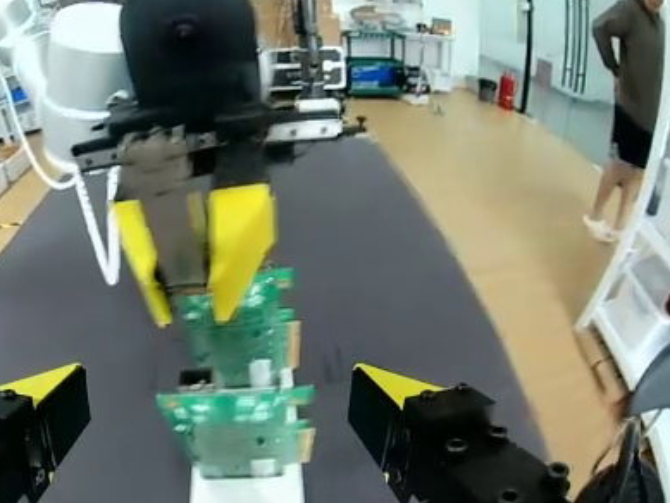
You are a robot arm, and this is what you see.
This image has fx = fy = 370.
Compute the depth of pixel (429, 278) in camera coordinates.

16.5 inches

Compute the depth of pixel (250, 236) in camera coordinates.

4.4 inches

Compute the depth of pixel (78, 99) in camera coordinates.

9.3 inches

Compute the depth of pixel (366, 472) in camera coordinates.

9.5 inches

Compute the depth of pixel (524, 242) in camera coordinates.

68.6 inches

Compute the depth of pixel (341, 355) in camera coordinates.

13.1 inches

